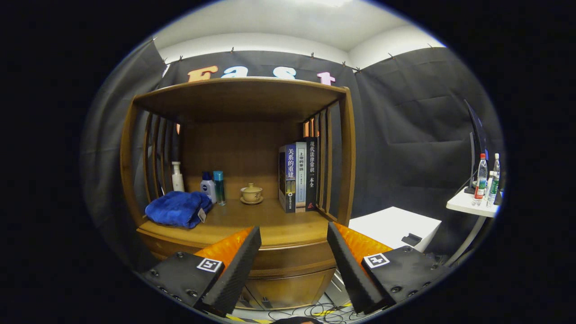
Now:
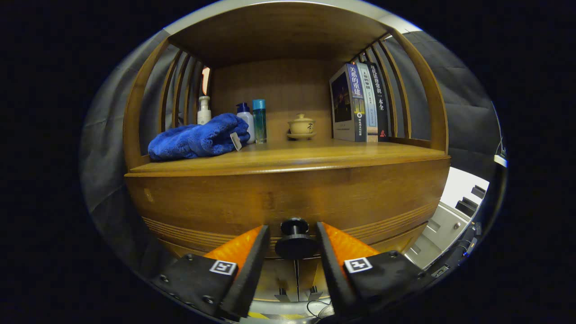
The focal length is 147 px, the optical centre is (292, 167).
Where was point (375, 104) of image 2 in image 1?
[305, 183]
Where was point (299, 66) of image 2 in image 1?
[255, 132]
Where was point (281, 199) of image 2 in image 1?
hidden
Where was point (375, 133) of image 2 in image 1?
[303, 206]
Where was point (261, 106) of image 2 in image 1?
[220, 178]
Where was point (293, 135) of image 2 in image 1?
[245, 201]
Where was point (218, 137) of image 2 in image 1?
[191, 218]
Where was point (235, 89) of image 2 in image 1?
[201, 152]
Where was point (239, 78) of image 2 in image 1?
[204, 141]
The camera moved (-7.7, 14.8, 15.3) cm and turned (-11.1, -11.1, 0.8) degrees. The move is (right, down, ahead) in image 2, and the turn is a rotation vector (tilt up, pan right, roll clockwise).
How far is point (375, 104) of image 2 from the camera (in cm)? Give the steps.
Same point in image 1: (305, 183)
Lens distortion: too large to triangulate
Depth by eye ≈ 29.4 cm
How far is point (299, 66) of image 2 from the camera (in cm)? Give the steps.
Same point in image 1: (255, 132)
Lens distortion: too large to triangulate
Depth by eye ≈ 42.9 cm
